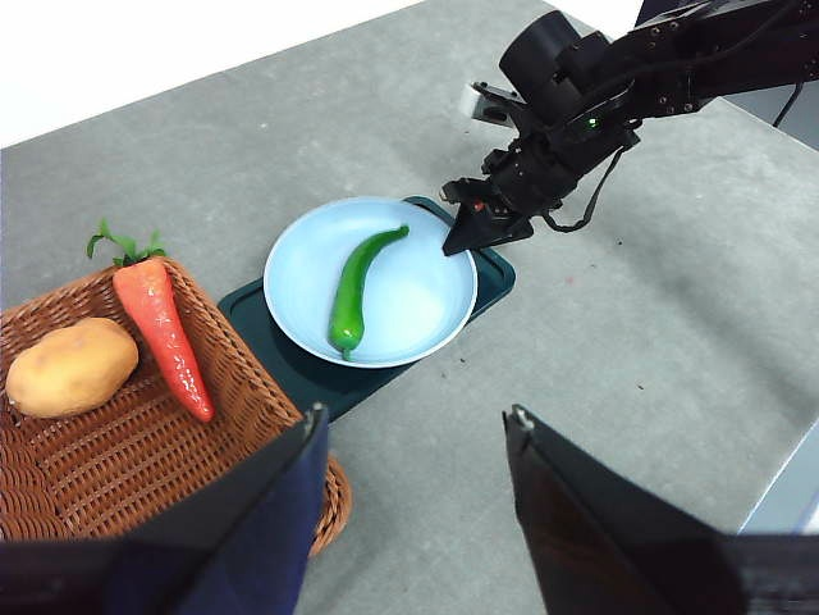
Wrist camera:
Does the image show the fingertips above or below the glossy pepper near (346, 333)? below
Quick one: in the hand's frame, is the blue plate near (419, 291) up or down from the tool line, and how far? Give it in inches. down: 4.5 inches
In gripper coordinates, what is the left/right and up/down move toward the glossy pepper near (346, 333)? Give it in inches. left: 2.5 inches, down: 5.0 inches
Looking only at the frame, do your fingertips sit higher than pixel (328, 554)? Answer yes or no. yes
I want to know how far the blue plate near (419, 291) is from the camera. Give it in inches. roughly 22.6 inches
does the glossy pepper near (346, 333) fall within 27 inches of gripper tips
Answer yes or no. yes
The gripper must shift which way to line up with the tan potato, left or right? left
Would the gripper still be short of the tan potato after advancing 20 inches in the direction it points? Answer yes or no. no
